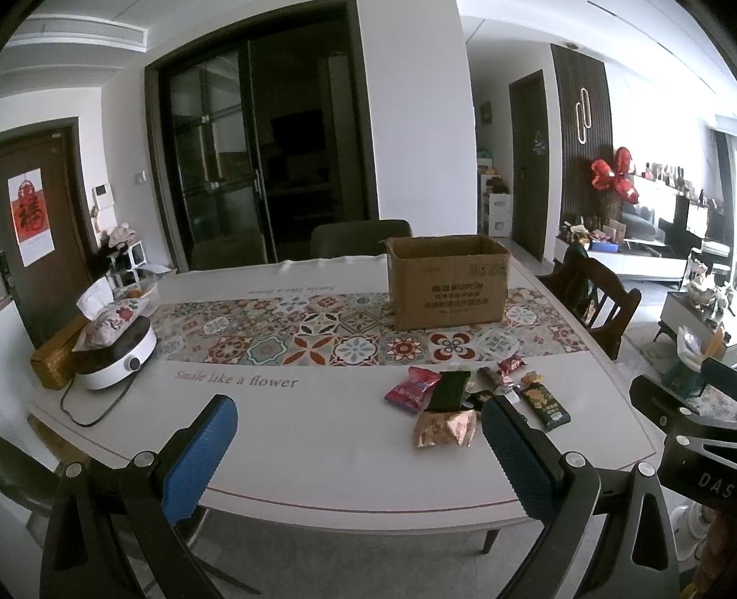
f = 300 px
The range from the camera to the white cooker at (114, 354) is 453 mm.
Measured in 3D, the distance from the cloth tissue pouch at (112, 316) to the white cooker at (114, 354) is 99 mm.
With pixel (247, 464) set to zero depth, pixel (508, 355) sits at 158 mm.
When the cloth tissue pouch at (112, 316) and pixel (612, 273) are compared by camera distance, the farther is pixel (612, 273).
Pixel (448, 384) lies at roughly 410 mm from the camera.
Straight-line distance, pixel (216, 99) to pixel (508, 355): 2118 mm.
